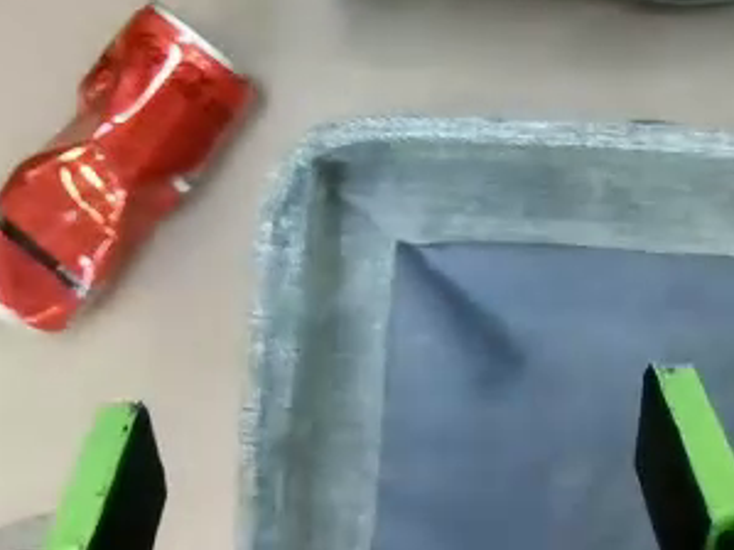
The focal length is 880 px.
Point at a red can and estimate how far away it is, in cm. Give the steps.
Pixel: (165, 96)
Edges: (51, 141), (157, 221)
Size in the image = √((157 − 51)² + (221 − 141)²) = 133 px
Actual size ≈ 4.8 cm
Distance = focal length × actual size / size in the image = 880 × 4.8 / 133 = 31.8 cm
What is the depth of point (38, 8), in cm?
35.5
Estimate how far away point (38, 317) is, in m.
0.316
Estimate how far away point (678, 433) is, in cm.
11.4
